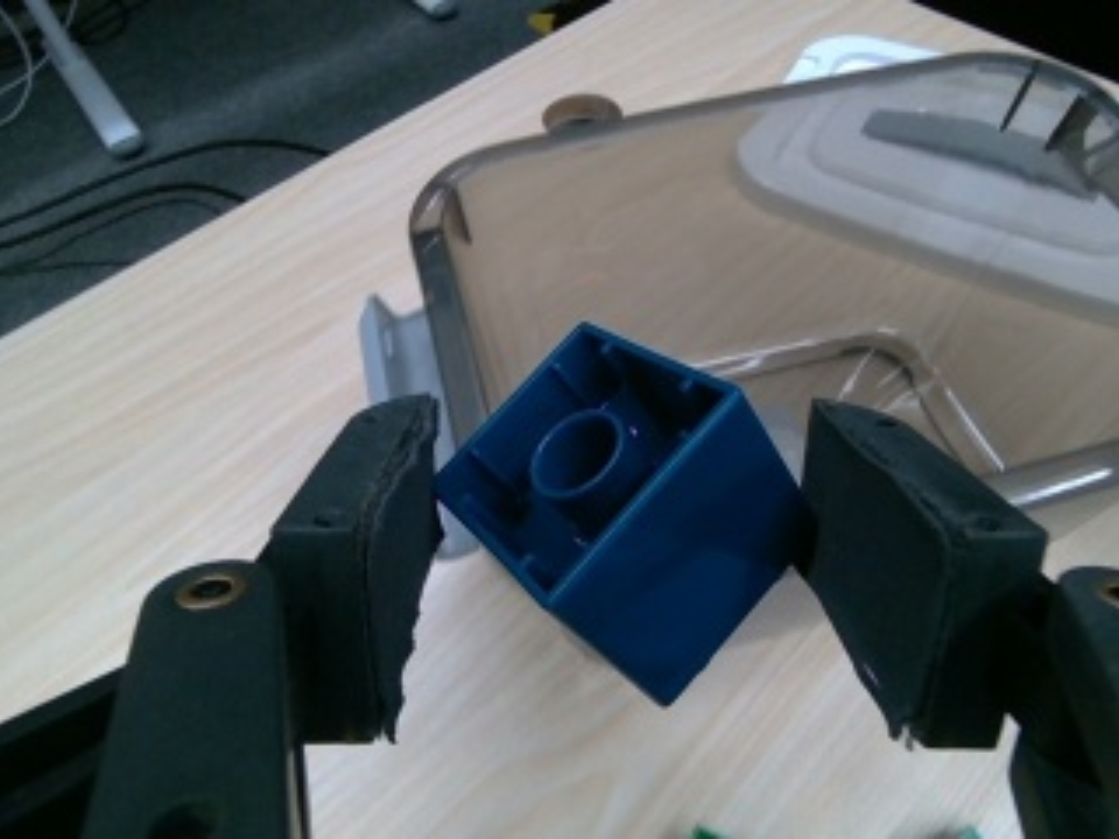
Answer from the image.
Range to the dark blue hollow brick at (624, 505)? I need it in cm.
roughly 9.3 centimeters
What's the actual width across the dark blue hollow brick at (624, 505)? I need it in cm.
roughly 4.4 centimeters
